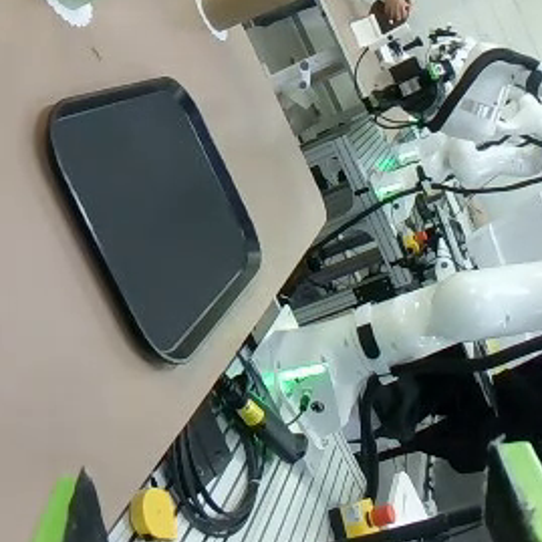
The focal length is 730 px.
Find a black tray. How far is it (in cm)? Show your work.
Location: (146, 182)
Opposite edges: (102, 91), (213, 323)
Apparent span = sqrt((213 - 102)^2 + (323 - 91)^2) = 257 px
True span ≈ 26.1 cm
Distance = focal length * true span / apparent span = 730 * 26.1 / 257 = 74.1 cm
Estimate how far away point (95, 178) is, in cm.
65.1
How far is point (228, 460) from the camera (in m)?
0.922
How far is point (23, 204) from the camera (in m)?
0.547
